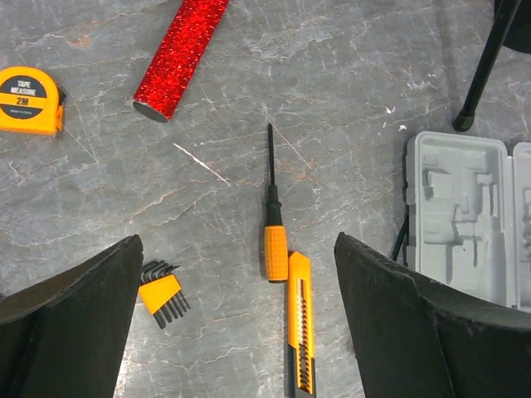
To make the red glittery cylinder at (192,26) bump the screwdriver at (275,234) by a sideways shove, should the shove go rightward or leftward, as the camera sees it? rightward
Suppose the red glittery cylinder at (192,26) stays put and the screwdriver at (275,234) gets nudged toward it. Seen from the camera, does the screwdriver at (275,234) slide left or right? left
